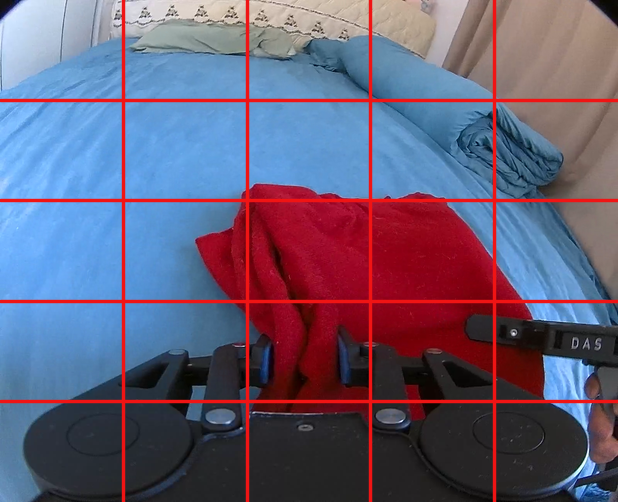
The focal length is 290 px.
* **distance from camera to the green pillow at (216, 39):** 84.2 cm
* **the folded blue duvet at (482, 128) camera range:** 49.6 cm
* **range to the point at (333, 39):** 120.8 cm
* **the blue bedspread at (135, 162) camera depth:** 26.1 cm
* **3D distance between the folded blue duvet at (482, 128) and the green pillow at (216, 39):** 101.8 cm
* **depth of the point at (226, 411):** 6.2 cm
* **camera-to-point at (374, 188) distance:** 35.0 cm
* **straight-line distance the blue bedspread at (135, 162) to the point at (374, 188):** 28.8 cm
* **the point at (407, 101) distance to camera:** 61.6 cm
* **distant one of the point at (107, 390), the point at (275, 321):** the point at (275, 321)
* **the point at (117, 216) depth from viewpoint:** 20.4 cm
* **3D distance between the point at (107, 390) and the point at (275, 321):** 8.7 cm
